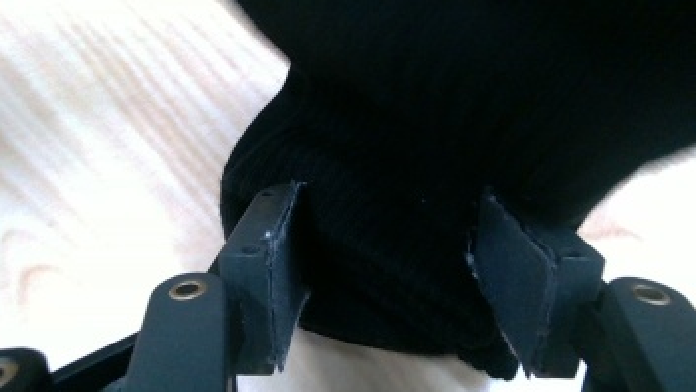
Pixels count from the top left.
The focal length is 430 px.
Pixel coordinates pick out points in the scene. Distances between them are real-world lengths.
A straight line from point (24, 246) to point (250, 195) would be 6.8 cm long.
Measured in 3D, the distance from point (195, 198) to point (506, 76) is 9.4 cm.
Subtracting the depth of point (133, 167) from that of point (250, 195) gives -2.8 cm.
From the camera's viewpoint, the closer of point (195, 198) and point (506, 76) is point (506, 76).
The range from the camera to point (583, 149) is 7.2 cm.
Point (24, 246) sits 11.9 cm from the camera.
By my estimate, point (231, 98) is 15.0 cm from the camera.
